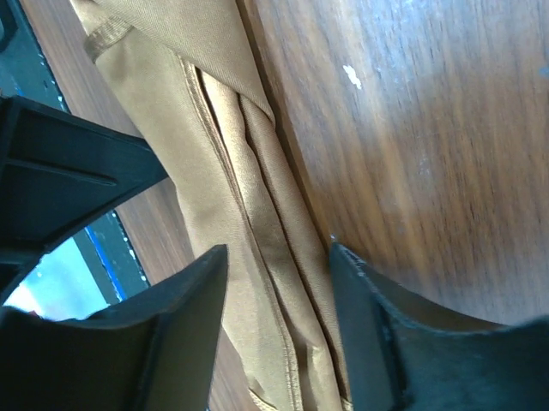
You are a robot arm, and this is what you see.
Based on this photo, what's the distance between the surface at (493, 224) and the surface at (220, 23)?
about 11.8 cm
Is the surface at (493, 224) or the surface at (63, 157) the nearer one?
the surface at (493, 224)
how far is it the surface at (497, 313) to the surface at (181, 121)
about 14.2 cm
Which is nearest the camera out of the surface at (90, 184) and the surface at (382, 193)?
the surface at (382, 193)
